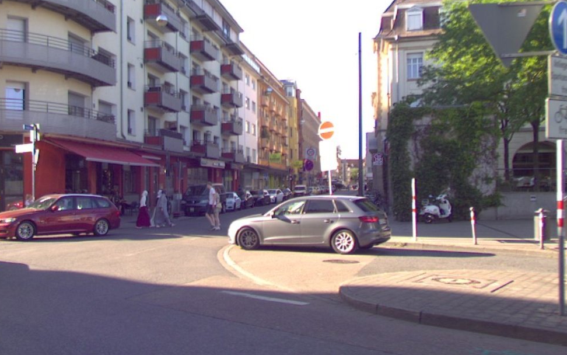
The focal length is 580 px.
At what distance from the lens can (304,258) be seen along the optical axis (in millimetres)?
12950

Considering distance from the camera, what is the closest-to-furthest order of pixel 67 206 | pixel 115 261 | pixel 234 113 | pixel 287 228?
pixel 115 261
pixel 287 228
pixel 67 206
pixel 234 113

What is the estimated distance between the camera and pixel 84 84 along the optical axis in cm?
2866

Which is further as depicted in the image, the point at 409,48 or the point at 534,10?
the point at 409,48

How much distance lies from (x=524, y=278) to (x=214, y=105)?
155ft

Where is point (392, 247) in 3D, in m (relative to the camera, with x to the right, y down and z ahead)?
(2.74, 1.77, 15.59)

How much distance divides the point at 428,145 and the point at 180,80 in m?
23.4

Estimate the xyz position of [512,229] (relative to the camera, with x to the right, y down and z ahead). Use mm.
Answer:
(7770, 1729, 21426)

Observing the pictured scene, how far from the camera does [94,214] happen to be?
1856 cm

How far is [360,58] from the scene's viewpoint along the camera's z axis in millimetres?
37008

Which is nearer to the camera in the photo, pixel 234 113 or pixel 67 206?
pixel 67 206

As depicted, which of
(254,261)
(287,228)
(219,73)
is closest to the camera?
(254,261)

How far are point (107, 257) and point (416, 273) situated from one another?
251 inches

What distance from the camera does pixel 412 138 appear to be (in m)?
27.3

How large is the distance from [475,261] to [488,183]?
1529 centimetres

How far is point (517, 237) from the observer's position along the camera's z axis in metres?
18.0

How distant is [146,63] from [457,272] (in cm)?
3102

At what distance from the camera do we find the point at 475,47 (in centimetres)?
2774

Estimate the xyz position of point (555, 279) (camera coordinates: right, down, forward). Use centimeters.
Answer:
(392, 146, 922)

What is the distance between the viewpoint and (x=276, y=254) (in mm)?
13724

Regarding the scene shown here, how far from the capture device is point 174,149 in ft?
127

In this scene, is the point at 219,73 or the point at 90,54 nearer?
the point at 90,54

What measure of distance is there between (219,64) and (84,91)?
94.3 feet
